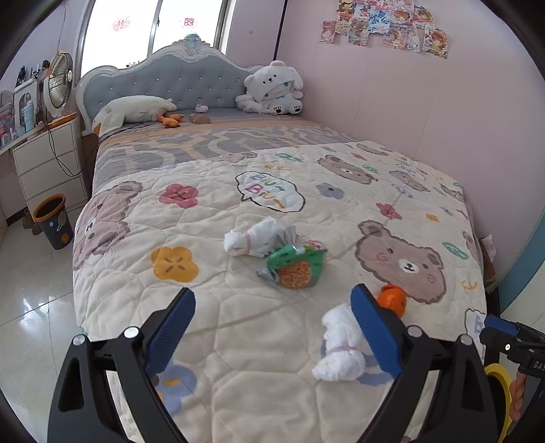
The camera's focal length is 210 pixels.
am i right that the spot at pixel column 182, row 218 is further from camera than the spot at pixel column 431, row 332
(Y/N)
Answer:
Y.
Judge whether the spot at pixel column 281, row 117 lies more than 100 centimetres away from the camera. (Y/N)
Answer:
Y.
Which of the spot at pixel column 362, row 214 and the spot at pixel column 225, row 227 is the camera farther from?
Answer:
spot at pixel column 362, row 214
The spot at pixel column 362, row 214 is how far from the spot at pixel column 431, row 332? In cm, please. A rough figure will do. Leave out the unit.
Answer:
31
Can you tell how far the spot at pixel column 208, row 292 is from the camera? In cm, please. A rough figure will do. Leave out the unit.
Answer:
23
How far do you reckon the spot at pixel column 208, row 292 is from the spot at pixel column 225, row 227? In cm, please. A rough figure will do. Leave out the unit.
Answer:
14
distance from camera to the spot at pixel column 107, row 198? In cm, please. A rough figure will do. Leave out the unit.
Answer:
33
